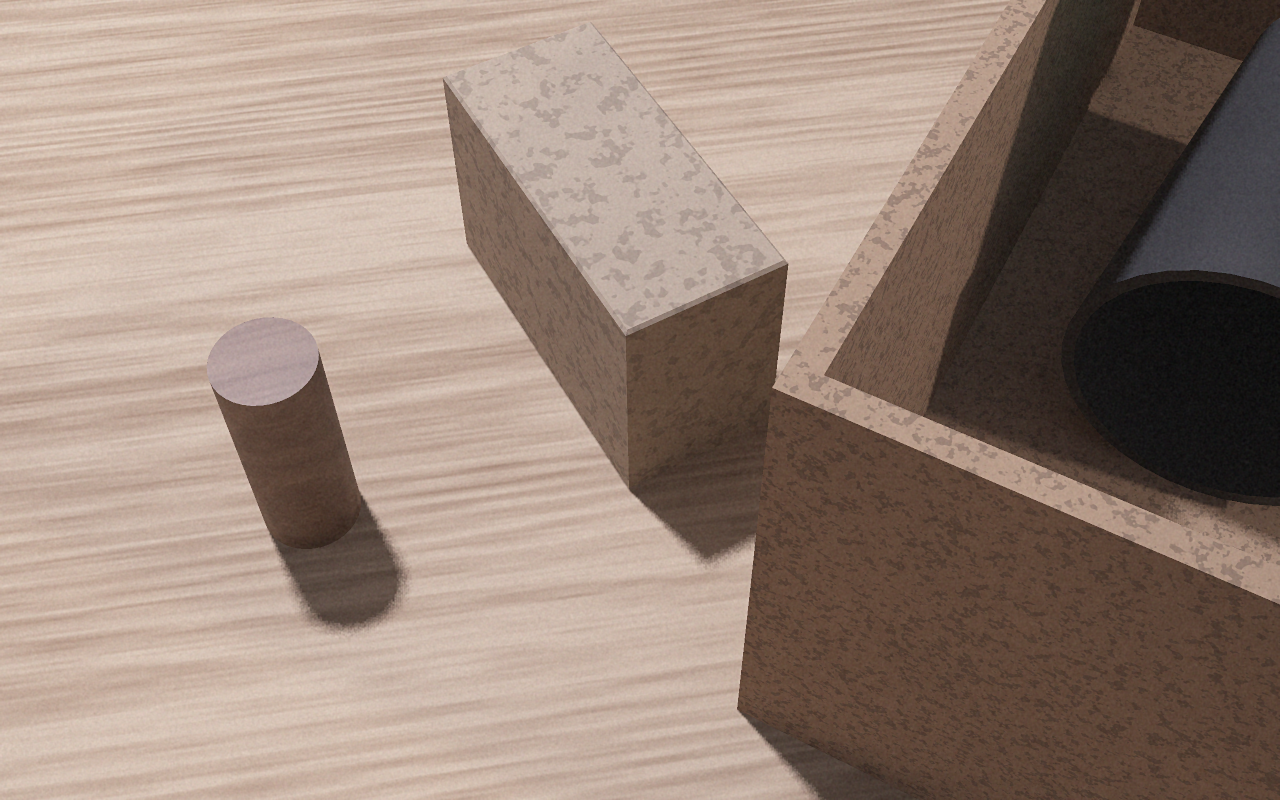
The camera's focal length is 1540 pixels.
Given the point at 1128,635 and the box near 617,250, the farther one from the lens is the box near 617,250.
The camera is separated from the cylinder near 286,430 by 324 mm.
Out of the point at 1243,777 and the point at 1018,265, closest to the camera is the point at 1243,777.
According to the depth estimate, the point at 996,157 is 317 mm from the camera.
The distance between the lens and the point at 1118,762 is 273 mm.
